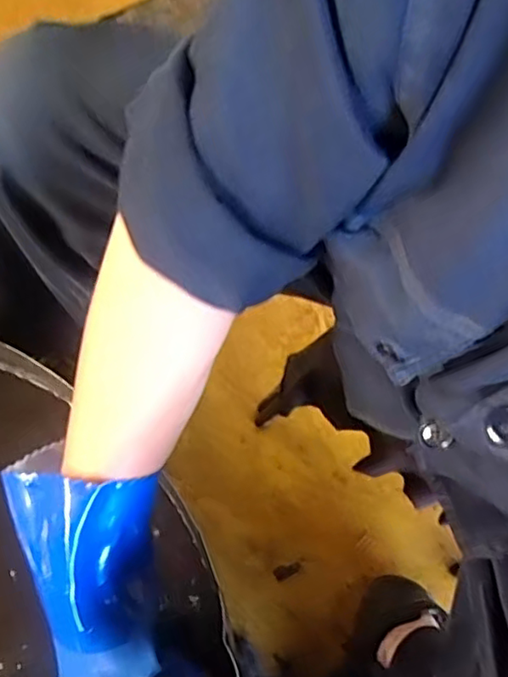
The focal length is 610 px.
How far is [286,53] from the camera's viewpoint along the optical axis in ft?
0.757

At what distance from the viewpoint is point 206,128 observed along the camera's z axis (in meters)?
0.256

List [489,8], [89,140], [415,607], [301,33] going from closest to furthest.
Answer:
[489,8], [301,33], [89,140], [415,607]

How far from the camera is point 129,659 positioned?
13.27 inches

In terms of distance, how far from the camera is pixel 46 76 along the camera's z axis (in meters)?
0.386

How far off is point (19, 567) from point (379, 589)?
45.2cm

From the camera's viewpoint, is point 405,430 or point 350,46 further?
point 405,430

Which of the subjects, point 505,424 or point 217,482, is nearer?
point 505,424

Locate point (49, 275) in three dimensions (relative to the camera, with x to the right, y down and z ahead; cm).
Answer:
(-17.1, -4.9, 50.7)

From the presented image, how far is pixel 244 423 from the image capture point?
2.728 ft

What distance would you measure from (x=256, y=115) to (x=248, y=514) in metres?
0.633

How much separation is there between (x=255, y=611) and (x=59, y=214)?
0.540m

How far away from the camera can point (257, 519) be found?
792 millimetres

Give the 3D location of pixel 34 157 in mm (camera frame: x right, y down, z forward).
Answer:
(-141, -110, 400)

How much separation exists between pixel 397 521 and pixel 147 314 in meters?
0.617

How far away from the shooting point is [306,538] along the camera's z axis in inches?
31.03

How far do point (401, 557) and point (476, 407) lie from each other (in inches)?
21.98

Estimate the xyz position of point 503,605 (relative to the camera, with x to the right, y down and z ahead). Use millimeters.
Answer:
(163, 178, 398)

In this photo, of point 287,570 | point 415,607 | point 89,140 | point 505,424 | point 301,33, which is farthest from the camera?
point 287,570

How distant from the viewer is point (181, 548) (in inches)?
17.91

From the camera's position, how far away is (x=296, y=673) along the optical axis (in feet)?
2.299

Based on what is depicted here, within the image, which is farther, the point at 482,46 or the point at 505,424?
the point at 505,424

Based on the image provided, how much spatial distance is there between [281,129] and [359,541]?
0.663 m
